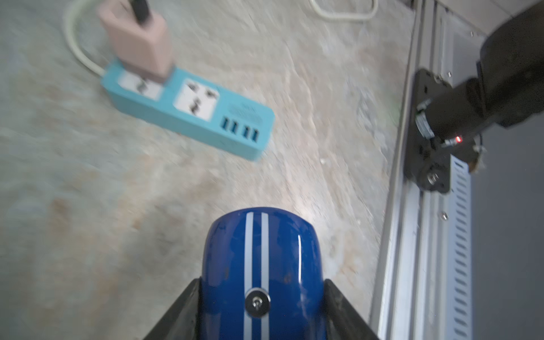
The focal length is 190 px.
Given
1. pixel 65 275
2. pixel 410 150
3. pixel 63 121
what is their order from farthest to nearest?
pixel 410 150, pixel 63 121, pixel 65 275

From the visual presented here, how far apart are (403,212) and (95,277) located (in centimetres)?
34.0

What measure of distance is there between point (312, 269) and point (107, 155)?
0.202m

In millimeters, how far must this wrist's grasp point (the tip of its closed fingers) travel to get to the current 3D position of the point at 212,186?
123

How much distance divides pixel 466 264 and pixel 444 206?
0.074m

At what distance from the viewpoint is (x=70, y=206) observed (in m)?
0.161

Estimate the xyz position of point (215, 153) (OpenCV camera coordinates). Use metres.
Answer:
(-0.053, -0.025, 0.207)

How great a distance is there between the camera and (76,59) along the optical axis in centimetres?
19.2

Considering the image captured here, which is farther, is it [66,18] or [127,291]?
[66,18]

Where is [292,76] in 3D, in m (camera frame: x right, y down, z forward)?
(0.040, -0.134, 0.267)

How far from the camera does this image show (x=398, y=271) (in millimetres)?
230

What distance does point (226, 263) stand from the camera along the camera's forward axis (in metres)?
0.075

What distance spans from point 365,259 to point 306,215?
8.7 centimetres

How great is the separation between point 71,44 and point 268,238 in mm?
272

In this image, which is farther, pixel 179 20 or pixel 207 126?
pixel 179 20

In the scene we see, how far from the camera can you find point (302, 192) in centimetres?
22.5

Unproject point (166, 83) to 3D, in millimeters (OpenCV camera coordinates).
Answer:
(-91, -83, 178)

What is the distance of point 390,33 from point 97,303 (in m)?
0.554

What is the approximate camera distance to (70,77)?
0.611 feet

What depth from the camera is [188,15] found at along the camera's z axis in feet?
0.801

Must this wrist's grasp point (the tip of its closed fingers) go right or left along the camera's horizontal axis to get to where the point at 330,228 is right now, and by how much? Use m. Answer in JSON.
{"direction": "right", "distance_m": 0.078}

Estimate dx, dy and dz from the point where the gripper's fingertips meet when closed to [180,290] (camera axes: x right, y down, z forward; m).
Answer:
(-0.073, 0.042, 0.072)

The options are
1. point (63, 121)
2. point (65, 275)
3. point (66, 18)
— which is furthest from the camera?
point (66, 18)

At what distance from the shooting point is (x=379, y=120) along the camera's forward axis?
29.2 cm

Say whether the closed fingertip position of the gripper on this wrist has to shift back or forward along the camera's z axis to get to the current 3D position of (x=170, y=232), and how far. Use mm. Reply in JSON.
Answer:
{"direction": "forward", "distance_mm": 81}

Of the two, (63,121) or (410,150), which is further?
(410,150)

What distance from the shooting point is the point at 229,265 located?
0.075 meters
